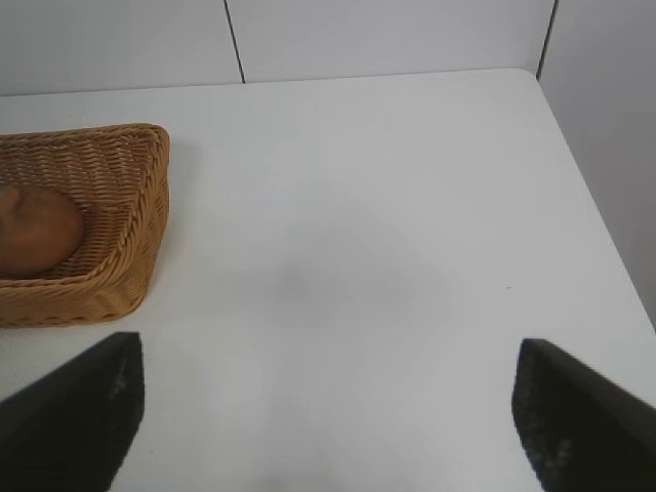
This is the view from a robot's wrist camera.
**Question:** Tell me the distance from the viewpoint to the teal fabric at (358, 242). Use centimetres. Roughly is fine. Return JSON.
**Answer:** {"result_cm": null}

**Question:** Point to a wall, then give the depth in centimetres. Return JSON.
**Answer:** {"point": [604, 154], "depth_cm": 63}

